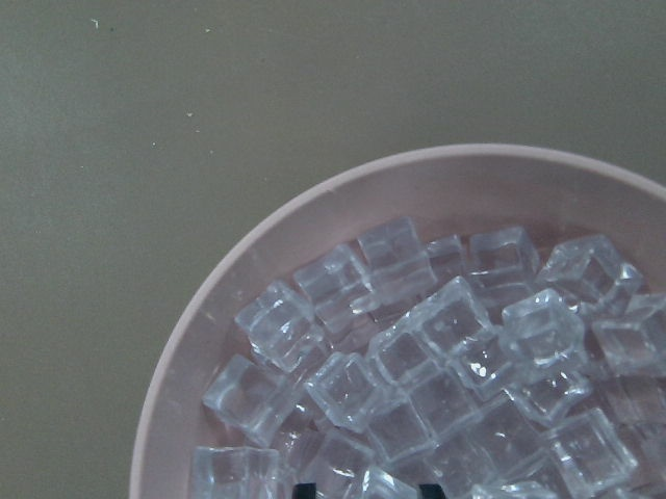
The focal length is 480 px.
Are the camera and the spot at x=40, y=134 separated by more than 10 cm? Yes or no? Yes.
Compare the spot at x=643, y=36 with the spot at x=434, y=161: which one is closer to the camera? spot at x=434, y=161
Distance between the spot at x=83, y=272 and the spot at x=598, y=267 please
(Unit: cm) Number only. 24.3
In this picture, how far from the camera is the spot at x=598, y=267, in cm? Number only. 16.7
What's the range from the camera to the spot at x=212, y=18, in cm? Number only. 27.0
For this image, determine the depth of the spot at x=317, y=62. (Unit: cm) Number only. 25.8
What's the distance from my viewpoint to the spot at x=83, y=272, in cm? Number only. 25.9
